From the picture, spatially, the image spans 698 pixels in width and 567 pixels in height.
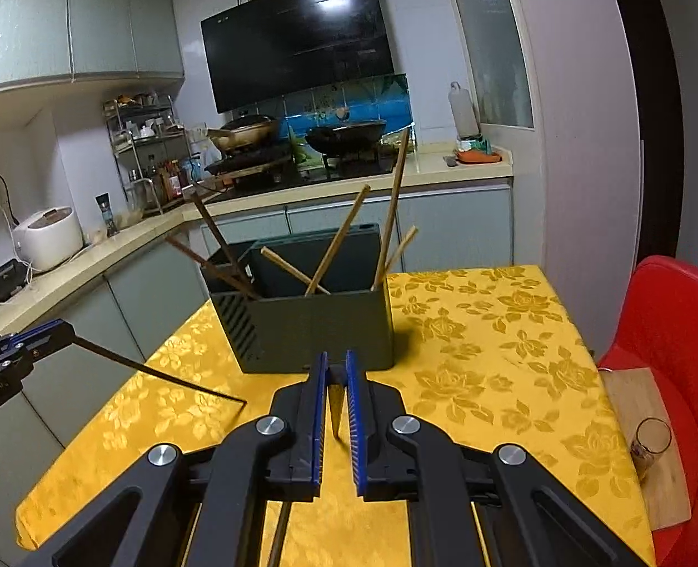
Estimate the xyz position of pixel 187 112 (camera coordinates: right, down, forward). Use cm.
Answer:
(-85.6, -91.6, 151.9)

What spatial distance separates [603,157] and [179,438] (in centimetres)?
99.5

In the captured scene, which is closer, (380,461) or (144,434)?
(380,461)

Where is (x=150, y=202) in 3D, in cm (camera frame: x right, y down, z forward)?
(-87.7, -36.0, 130.6)

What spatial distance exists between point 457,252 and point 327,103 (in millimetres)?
922

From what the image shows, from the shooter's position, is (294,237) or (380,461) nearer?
(380,461)

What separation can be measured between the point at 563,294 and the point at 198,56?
1907 mm

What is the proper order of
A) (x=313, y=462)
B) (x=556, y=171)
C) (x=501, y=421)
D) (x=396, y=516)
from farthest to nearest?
(x=556, y=171) → (x=501, y=421) → (x=396, y=516) → (x=313, y=462)

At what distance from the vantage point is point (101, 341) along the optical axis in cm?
80.0

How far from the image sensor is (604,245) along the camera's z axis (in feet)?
2.334

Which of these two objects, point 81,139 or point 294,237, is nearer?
point 294,237

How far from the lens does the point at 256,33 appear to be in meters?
1.184

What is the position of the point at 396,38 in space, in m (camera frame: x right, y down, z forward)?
(0.227, -1.084, 1.228)

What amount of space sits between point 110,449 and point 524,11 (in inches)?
43.23

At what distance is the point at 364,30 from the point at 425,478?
1.524 metres

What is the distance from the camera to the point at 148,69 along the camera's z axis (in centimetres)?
116.6

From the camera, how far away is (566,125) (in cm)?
61.1

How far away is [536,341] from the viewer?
390 mm

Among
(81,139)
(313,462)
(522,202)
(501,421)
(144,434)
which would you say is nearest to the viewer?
(313,462)

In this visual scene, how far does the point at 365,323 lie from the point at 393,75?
4.462 feet

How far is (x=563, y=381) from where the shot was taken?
1.045 ft

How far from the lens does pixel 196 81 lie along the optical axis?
1.435 meters

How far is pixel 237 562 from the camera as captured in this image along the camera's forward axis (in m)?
0.038
